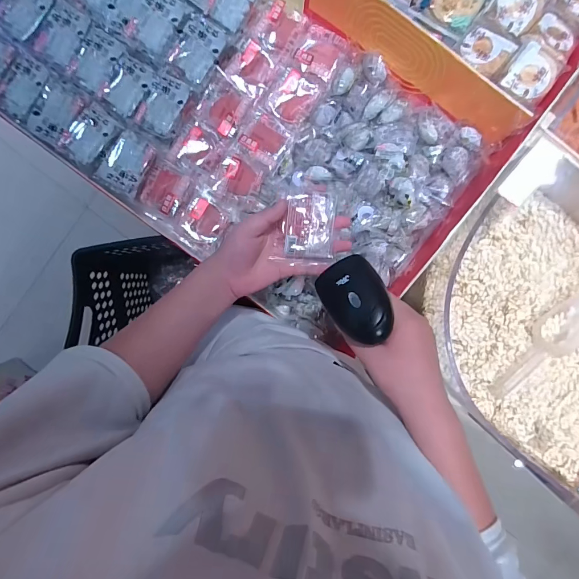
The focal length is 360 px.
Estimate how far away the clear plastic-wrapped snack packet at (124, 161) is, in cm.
57.6
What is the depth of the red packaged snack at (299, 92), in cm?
58.8
